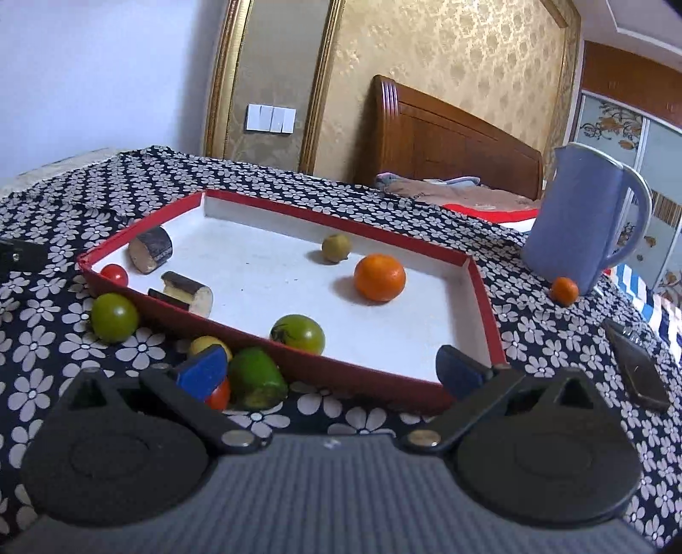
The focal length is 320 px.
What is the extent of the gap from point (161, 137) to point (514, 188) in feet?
6.783

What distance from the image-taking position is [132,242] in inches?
9.42

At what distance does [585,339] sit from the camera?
27.2 cm

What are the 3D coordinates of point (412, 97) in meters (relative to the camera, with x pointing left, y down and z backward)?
(-0.359, -0.762, -1.221)

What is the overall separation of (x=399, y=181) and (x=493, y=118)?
1.093 m

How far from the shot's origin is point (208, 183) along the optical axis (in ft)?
1.695

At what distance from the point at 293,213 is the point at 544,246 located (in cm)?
40.0

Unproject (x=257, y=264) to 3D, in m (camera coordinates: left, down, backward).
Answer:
(0.070, -0.006, -0.296)

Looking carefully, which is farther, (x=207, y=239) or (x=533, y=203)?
(x=533, y=203)

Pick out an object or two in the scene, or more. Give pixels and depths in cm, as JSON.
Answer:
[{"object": "red tray", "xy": [383, 379], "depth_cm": 16.8}, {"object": "loose fruits", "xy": [239, 367], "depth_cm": 16.1}]

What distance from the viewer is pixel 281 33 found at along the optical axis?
0.843 meters

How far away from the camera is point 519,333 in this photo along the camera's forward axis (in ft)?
0.886

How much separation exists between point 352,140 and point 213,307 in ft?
3.836

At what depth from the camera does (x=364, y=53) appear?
3.479 ft

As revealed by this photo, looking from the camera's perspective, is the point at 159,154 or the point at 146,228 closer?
the point at 146,228

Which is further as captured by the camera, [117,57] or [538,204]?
[538,204]

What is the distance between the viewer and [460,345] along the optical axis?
0.799 ft

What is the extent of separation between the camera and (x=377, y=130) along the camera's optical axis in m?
1.174
